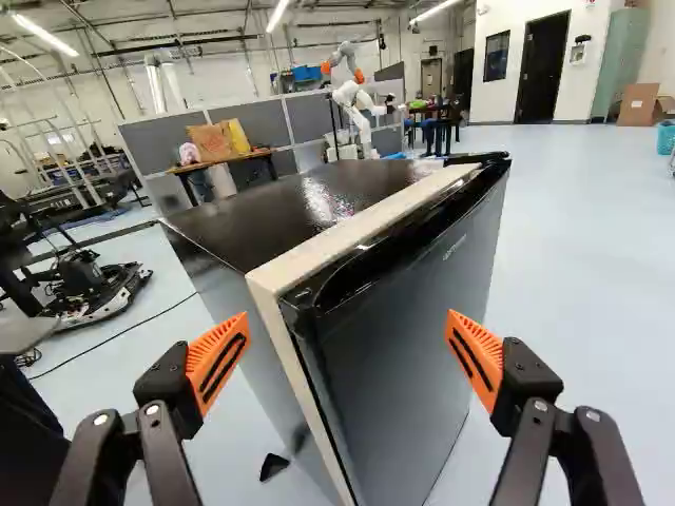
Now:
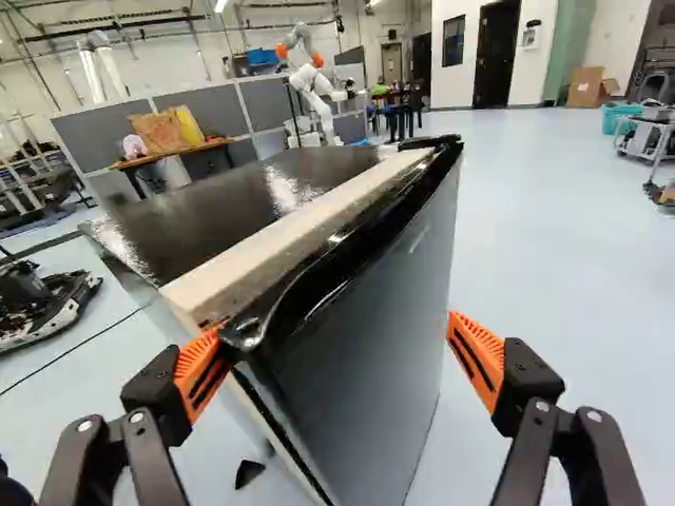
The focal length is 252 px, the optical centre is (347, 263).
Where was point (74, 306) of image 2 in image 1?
[126, 294]
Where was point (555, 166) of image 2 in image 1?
[603, 185]
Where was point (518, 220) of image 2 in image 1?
[560, 240]
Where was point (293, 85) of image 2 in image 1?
[336, 101]
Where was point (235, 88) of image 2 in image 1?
[281, 102]
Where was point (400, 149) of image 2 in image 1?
[445, 164]
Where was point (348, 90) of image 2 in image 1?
[388, 104]
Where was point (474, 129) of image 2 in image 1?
[515, 143]
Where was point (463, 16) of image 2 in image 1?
[507, 32]
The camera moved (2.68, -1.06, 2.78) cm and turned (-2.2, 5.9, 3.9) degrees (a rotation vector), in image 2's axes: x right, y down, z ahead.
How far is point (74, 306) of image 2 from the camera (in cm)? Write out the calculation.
Same point in image 1: (126, 294)
Lens distortion: too large to triangulate
Depth ≈ 150.8 cm
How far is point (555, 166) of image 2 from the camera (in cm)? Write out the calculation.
Same point in image 1: (603, 185)
Lens distortion: too large to triangulate
Depth ≈ 241.6 cm
